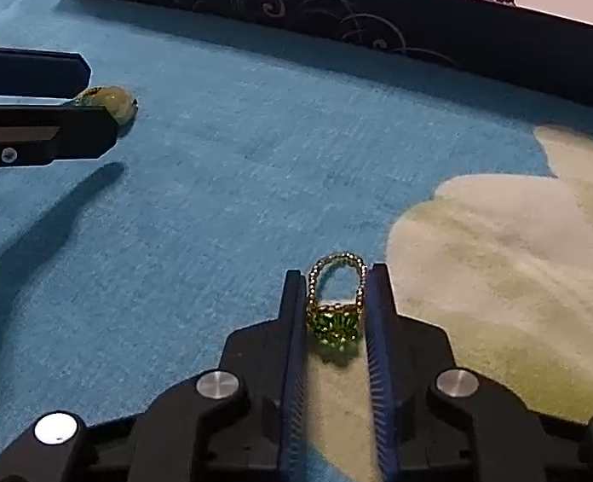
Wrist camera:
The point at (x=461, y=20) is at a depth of 15.4 cm.
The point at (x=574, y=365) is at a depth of 11.3 cm.
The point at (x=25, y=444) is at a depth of 6.9 cm.
